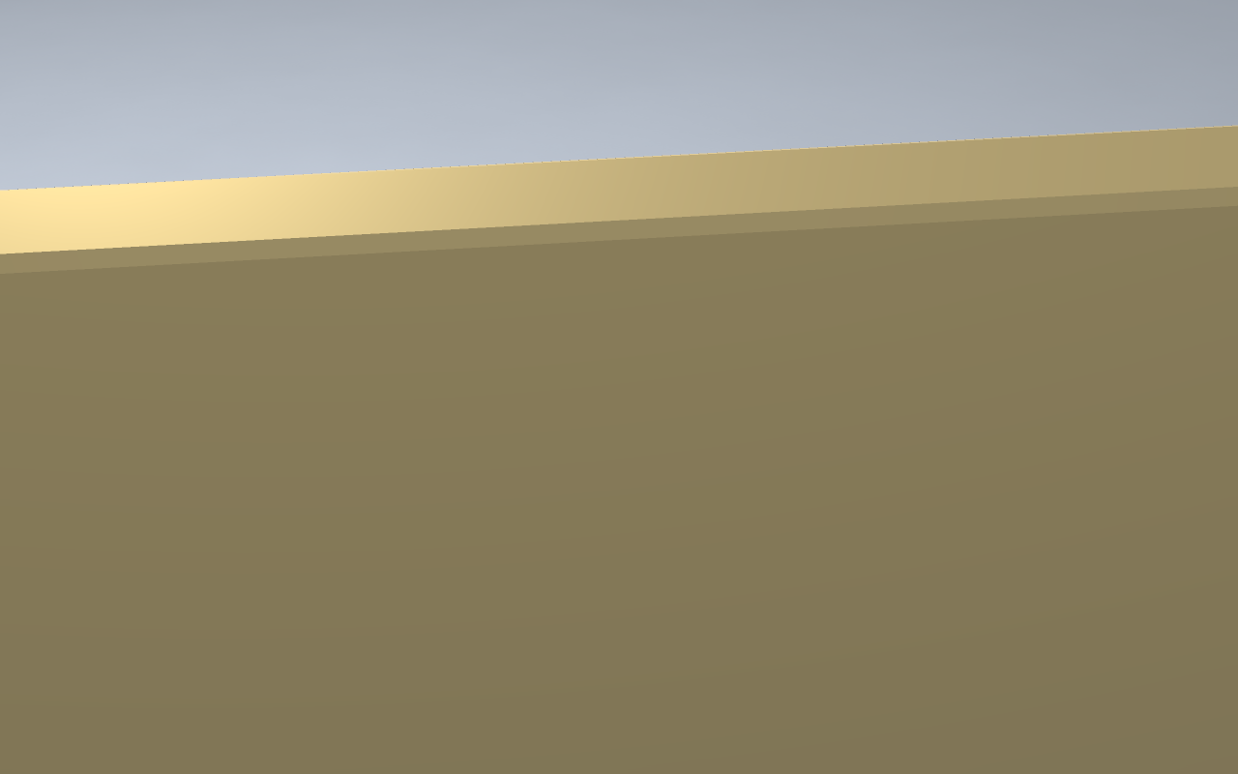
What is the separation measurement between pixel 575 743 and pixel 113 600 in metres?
0.052

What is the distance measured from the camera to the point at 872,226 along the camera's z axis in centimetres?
16.8

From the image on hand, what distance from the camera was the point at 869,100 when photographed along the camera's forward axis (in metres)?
0.780

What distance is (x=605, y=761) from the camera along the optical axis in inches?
9.13

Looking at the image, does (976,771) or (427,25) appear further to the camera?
(427,25)

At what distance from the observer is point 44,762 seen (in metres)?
0.222

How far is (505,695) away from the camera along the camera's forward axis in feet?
0.719

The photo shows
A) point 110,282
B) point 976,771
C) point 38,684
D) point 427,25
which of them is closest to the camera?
point 110,282

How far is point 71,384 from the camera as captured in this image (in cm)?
17.5

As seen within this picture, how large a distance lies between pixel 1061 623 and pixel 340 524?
0.071 metres

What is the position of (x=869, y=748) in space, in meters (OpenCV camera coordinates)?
(0.026, 0.037, 0.235)

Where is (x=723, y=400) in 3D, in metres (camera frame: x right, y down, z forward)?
(0.008, 0.001, 0.184)

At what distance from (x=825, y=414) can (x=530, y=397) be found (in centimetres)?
2.4

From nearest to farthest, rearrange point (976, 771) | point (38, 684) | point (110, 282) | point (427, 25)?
point (110, 282)
point (38, 684)
point (976, 771)
point (427, 25)

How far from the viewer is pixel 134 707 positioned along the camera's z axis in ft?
0.705

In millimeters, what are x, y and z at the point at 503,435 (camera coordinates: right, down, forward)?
(-9, 4, 185)

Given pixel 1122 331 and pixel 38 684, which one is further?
pixel 38 684

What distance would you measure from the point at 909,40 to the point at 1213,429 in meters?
0.659

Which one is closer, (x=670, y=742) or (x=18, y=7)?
(x=670, y=742)

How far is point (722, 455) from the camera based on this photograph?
0.623 ft

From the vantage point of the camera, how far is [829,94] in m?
0.786

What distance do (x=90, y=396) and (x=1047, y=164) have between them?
0.245 feet

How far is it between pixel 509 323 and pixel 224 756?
0.072 m
